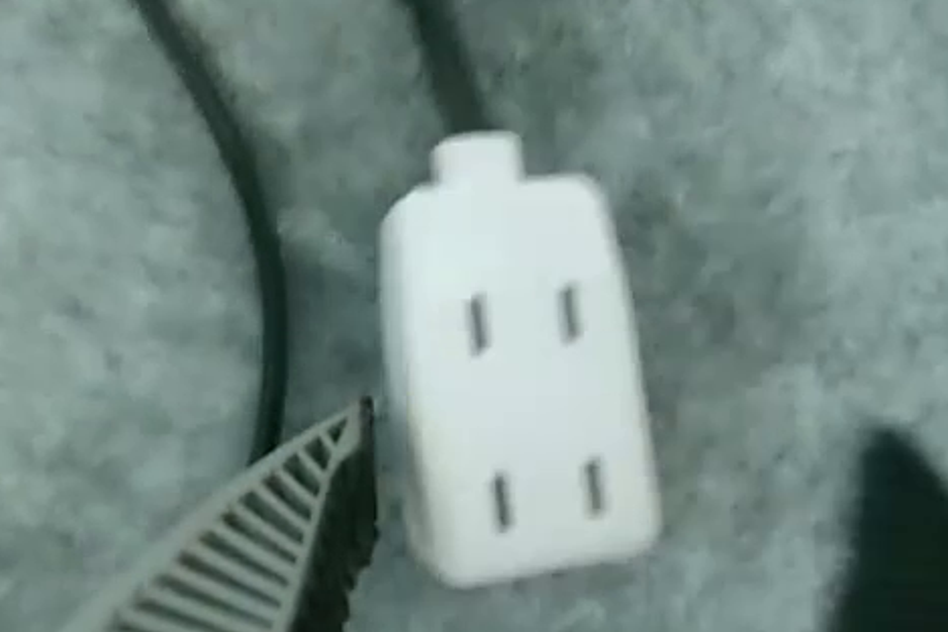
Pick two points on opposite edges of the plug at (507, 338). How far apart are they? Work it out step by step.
True size ≈ 5.8 cm
Edges: (478, 134), (541, 572)
Size in the image = sqrt((541 - 478)^2 + (572 - 134)^2) = 443 px
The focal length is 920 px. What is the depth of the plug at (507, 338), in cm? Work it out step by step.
Depth = focal length * true size / size in the image = 920 * 5.8 / 443 = 12.0 cm
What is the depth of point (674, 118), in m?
0.135
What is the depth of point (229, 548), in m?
0.092
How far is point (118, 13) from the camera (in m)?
0.123
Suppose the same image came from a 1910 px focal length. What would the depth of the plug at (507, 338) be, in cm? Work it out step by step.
Depth = focal length * true size / size in the image = 1910 * 5.8 / 443 = 25.0 cm
